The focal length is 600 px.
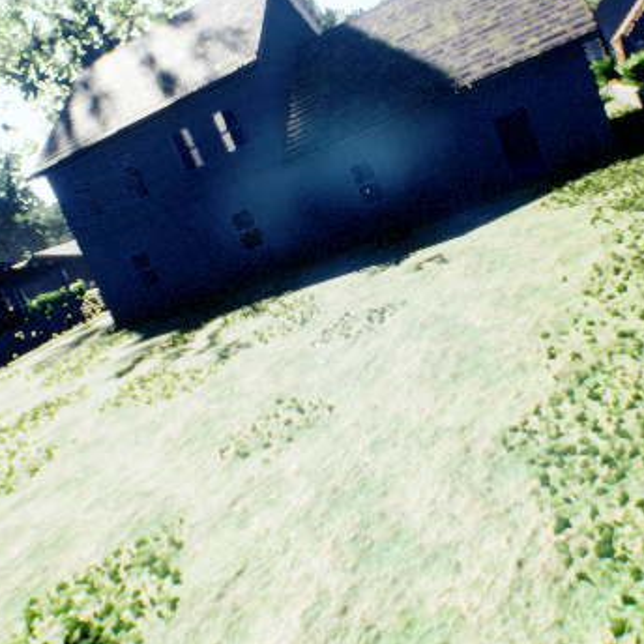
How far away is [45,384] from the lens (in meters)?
18.8

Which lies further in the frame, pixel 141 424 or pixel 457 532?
pixel 141 424

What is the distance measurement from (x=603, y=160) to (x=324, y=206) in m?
9.07

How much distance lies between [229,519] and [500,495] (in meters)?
2.77

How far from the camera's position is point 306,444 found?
7059 millimetres

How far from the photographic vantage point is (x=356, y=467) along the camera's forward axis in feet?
20.0

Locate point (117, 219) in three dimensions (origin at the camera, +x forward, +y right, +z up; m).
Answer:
(23.81, -8.01, 4.20)

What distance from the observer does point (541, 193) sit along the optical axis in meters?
15.0

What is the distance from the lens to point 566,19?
15.9m

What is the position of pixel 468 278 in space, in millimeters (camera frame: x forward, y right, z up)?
(10533, 2643, 845)

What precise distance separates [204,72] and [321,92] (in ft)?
13.8

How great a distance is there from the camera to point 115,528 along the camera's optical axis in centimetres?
721

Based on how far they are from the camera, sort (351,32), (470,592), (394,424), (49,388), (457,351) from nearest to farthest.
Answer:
(470,592) → (394,424) → (457,351) → (49,388) → (351,32)

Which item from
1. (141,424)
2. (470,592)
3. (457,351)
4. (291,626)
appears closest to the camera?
(470,592)

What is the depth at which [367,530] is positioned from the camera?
199 inches

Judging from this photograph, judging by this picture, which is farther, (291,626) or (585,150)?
(585,150)

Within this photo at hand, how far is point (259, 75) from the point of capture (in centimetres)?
1998

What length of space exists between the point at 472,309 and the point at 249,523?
4565 mm

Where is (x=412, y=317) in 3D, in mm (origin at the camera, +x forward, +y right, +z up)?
(9779, 1504, 145)

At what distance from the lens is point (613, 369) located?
5518mm

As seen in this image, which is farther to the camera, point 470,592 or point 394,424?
point 394,424

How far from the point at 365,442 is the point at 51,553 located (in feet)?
12.4

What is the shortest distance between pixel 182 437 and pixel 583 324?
572 centimetres
